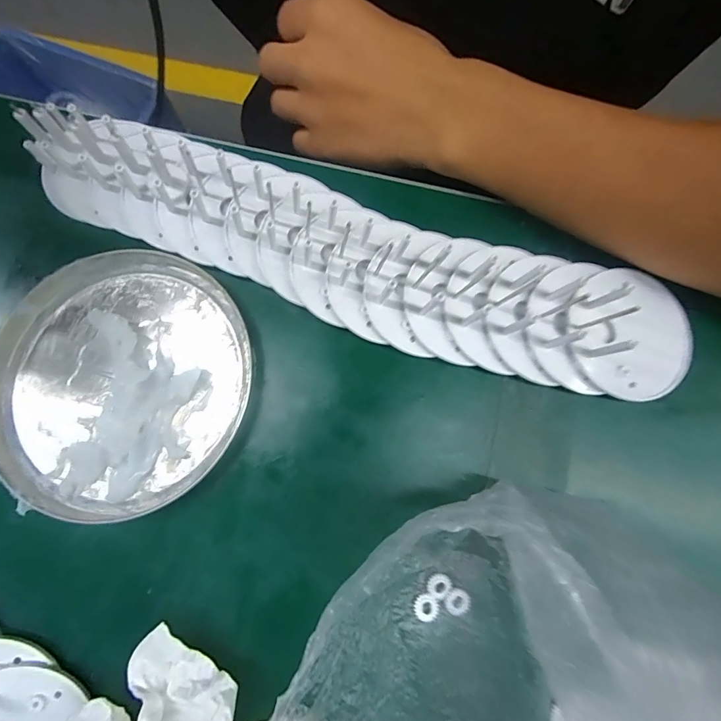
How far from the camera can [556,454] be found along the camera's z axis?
17.6 centimetres

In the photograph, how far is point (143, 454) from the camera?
177 mm

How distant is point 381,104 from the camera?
0.19 m

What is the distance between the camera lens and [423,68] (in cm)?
18.5

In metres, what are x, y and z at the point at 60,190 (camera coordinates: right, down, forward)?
(-0.162, -0.092, 0.202)

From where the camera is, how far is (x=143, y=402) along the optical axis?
0.598 ft

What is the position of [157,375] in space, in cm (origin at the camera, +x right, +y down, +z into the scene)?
(-10.0, 0.7, 18.5)

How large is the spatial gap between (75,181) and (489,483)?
26.2 cm

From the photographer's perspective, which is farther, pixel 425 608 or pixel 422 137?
pixel 422 137

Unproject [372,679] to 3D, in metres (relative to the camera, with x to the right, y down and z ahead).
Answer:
(0.004, 0.125, 0.148)

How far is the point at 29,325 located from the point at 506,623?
26.6 centimetres

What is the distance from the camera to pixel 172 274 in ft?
0.66

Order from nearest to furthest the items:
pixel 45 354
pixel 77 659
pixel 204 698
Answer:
pixel 204 698 < pixel 77 659 < pixel 45 354

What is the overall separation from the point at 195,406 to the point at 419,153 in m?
0.17

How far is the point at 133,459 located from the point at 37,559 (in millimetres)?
63

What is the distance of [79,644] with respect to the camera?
159 mm

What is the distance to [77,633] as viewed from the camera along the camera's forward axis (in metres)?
0.16

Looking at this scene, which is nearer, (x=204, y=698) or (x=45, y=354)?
(x=204, y=698)

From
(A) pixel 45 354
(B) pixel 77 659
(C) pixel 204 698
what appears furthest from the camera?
(A) pixel 45 354

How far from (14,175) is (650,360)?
36.8 cm

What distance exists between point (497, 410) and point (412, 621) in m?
0.10

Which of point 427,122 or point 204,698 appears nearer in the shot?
point 204,698

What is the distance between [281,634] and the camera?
162 millimetres
